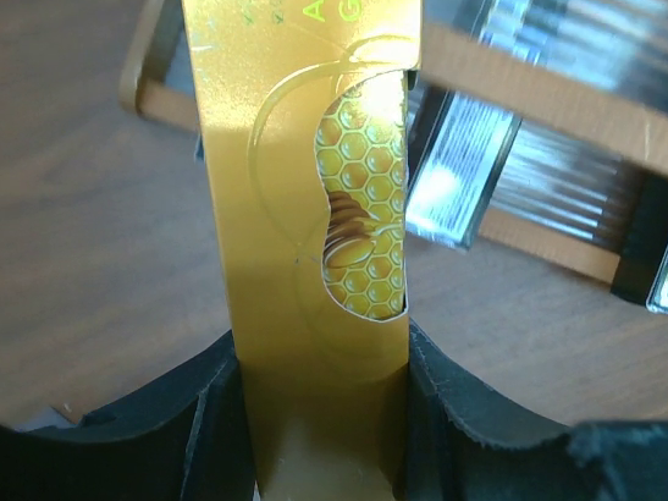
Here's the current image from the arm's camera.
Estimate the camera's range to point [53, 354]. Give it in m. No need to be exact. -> Point [53, 354] sits about 0.34 metres away.
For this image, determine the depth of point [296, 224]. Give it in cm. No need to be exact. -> 9 centimetres from the camera.
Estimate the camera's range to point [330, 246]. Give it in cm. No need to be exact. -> I'd estimate 10 centimetres.
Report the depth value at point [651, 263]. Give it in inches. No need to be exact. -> About 11 inches.
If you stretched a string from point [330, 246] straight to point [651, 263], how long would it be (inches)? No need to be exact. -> About 11 inches apart.
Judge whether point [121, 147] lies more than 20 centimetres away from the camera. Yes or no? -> Yes.
